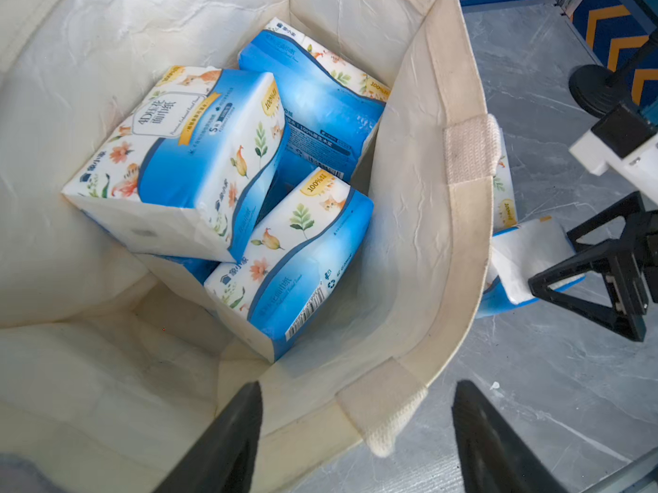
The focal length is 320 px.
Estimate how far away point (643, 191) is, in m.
0.236
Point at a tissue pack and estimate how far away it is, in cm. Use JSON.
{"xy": [173, 183], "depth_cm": 18.5}
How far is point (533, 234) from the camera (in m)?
0.311
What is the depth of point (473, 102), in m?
0.202
